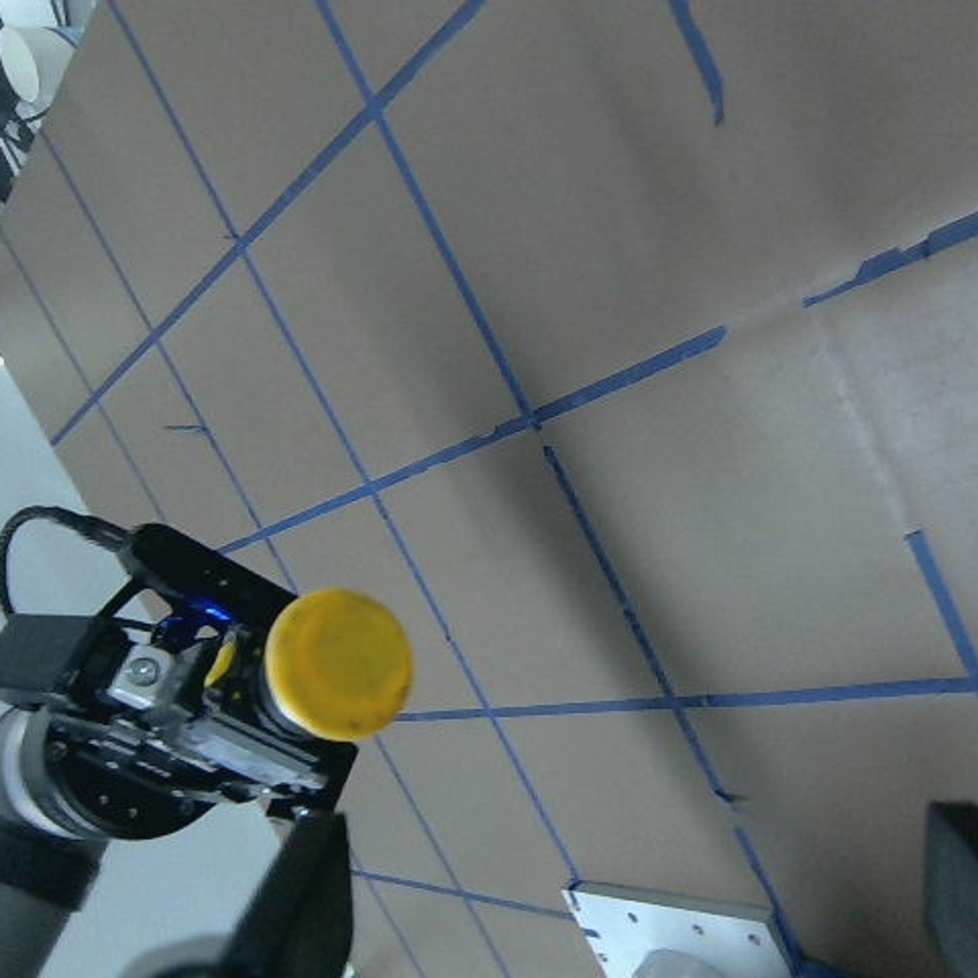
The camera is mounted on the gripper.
The yellow button at (339, 657): how wide in cm?
Answer:
approximately 5.3 cm
What depth does the camera see the yellow button at (339, 657) at in cm?
Answer:
approximately 34.4 cm
